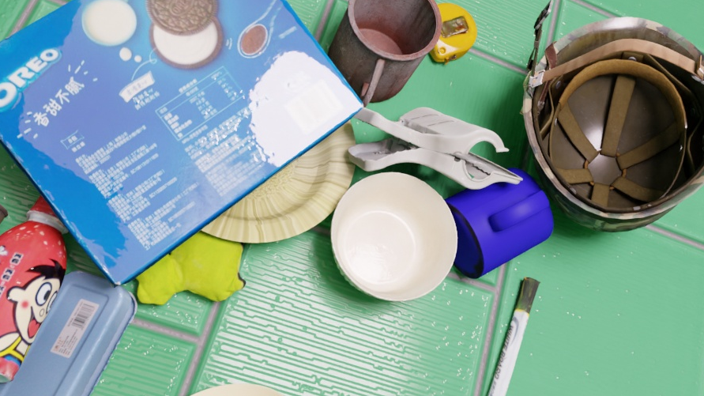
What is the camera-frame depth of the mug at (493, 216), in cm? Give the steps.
Edge pixels: (454, 264), (553, 215)
Real span across the view ~ 10.3 cm
Span in pixels = sqrt((553 - 454)**2 + (264 - 215)**2) = 110 px
Focal length ~ 730 px
Depth = focal length * real span / span in pixels = 730 * 10.3 / 110 = 68.4 cm
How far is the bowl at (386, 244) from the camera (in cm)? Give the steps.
Edge pixels: (393, 172), (394, 301)
Real span across the view ~ 11.8 cm
Span in pixels = sqrt((394 - 393)**2 + (301 - 172)**2) = 129 px
Depth = focal length * real span / span in pixels = 730 * 11.8 / 129 = 66.8 cm
